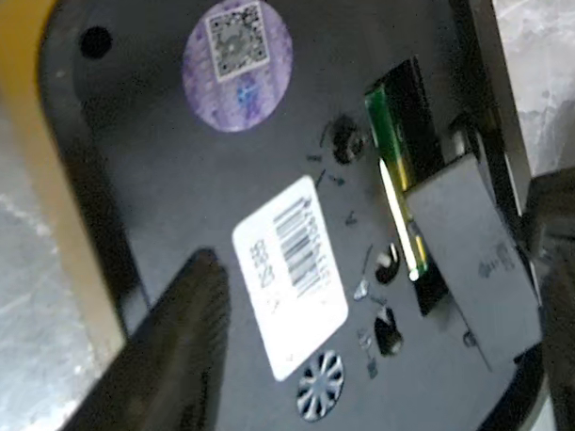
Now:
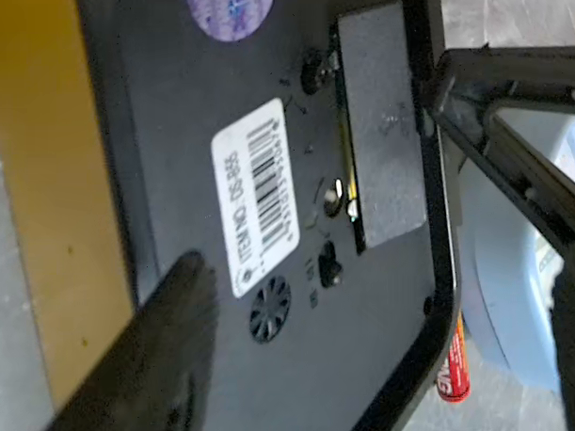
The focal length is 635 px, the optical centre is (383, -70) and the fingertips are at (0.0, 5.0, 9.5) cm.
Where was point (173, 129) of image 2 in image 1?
[184, 229]
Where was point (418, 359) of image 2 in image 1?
[506, 415]
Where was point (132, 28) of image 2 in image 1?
[123, 142]
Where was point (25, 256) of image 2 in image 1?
[90, 330]
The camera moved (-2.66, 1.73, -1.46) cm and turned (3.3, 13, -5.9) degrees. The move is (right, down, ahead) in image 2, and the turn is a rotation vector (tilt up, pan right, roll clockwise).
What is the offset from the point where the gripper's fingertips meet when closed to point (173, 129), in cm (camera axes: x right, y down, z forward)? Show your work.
Match in image 1: (184, 229)
Lens distortion: small
With the camera's turn undone = (184, 229) rotated by (-3.3, -13, 5.9) degrees = (-37, 279)
Parallax in x = -37 - 173 = -210 px
Pixels from centre = -37 - 383 = -420 px
Depth = (focal length × move right - pixels from centre × move ahead) / parallax = (635 × (-2.66) - (-420) × (-1.46)) / (-210) = (-1689.1 - 613.2) / (-210) = -2302.3 / (-210) = 11.0 cm
Right of the camera ≈ -3.6 cm
Down from the camera ≈ 3.2 cm
From the fingertips = (right, down, depth) - fingertips = (-3.6, 3.2, 11.0) - (0.0, 5.0, 9.5) = (-3.6, -1.8, 1.5) cm
Between the fingers? no
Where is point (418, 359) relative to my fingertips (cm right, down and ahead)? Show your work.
Match in image 1: (506, 415)
Lens distortion: small
With the camera's turn undone = (506, 415) rotated by (-3.3, -13, 5.9) degrees = (309, 474)
Parallax in y = 474 - 359 = 115 px
Pixels from centre = 474 - (-70) = 544 px
Depth = (focal length × move down - pixels from centre × move ahead) / parallax = (635 × 1.73 - 544 × (-1.46)) / 115 = (1098.55 - (-794.24)) / 115 = 1892.79 / 115 = 16.5 cm
Right of the camera ≈ 0.9 cm
Down from the camera ≈ 10.5 cm
From the fingertips = (right, down, depth) - fingertips = (0.9, 10.5, 16.5) - (0.0, 5.0, 9.5) = (0.9, 5.5, 7.0) cm
Between the fingers? no
